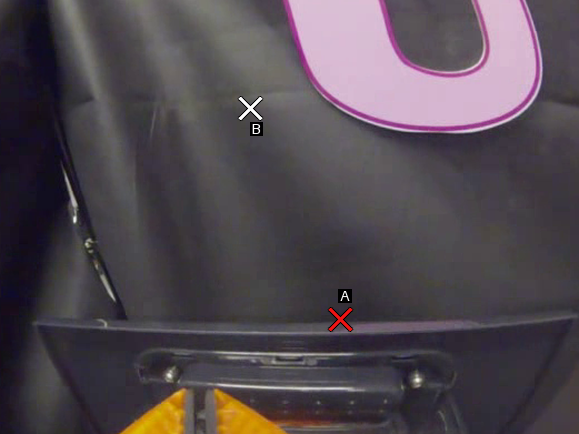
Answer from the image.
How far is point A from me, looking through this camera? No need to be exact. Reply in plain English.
Measured from the camera, point A is 47 centimeters away.

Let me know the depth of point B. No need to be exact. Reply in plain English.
The z-distance from the camera to point B is 39 centimeters.

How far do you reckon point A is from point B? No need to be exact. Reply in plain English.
From point A to point B it is 33 centimeters.

